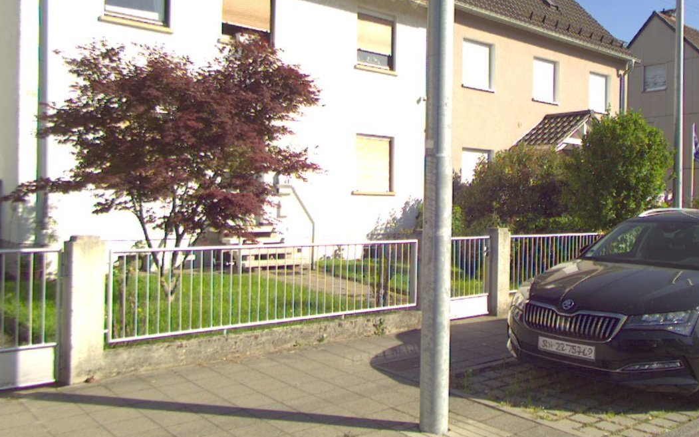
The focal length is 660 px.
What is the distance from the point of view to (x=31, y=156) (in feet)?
35.2

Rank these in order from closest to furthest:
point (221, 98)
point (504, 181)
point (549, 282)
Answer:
1. point (549, 282)
2. point (221, 98)
3. point (504, 181)

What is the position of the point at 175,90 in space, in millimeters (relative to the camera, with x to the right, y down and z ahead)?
(-2264, -1609, 8707)

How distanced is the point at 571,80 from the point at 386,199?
26.2ft

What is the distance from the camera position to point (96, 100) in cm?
865

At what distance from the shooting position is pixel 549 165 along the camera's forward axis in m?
14.6

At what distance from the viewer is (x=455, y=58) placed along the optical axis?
4.40 metres

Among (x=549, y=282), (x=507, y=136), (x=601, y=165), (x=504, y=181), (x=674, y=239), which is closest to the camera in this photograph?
(x=549, y=282)

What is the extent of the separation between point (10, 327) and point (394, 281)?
17.9 ft

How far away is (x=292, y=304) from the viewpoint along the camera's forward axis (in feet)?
26.8

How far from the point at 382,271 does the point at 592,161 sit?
13.2ft

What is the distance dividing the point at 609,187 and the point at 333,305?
234 inches

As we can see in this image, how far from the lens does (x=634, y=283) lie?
5.19 m

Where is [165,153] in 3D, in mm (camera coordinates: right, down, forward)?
(-2269, -777, 8300)

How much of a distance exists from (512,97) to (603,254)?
40.1 feet

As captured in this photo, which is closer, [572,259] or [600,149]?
[572,259]

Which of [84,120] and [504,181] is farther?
[504,181]

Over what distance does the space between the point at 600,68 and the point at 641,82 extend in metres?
13.7

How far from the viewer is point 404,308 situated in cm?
770

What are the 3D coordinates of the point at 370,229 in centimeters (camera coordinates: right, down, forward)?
(51, 23, 1509)

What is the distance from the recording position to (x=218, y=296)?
8604 millimetres

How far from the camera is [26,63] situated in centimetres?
1065

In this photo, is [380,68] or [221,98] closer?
[221,98]
